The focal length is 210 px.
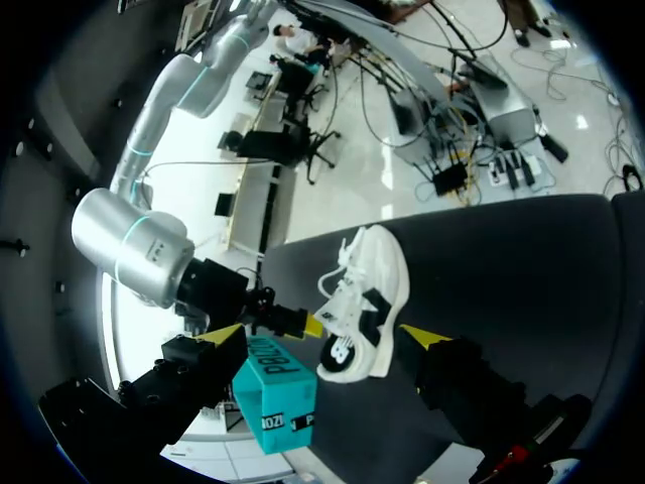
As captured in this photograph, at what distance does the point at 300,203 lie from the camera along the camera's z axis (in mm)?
2559

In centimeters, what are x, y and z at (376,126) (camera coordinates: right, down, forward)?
(46.4, -105.4, 160.3)

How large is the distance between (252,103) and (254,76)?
0.73 m

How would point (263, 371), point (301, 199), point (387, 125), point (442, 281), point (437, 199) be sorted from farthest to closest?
point (301, 199) → point (387, 125) → point (437, 199) → point (263, 371) → point (442, 281)

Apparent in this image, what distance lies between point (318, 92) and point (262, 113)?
3.309 ft

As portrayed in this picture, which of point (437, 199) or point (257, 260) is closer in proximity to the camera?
point (437, 199)

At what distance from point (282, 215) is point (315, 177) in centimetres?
89.3

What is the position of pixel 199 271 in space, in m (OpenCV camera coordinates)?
(-0.143, 0.028, 0.215)

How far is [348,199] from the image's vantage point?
70.19 inches

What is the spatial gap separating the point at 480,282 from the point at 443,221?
11.6cm

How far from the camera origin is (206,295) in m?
0.21

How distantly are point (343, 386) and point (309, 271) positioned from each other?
1.116 ft

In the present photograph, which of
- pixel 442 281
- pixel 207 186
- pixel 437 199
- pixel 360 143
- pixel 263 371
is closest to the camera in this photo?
pixel 442 281

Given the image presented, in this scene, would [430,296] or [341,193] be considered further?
[341,193]

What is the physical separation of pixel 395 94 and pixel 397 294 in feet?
4.08

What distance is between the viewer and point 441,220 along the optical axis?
30.7cm

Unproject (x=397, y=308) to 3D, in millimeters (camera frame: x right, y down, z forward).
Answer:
(126, 102, 335)

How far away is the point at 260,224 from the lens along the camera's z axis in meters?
3.32

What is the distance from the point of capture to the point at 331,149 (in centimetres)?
219.1

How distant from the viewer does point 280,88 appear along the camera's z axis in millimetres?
2939

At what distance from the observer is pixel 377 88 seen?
1657 millimetres

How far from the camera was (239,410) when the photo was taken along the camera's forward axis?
275.8cm

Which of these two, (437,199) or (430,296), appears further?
(437,199)
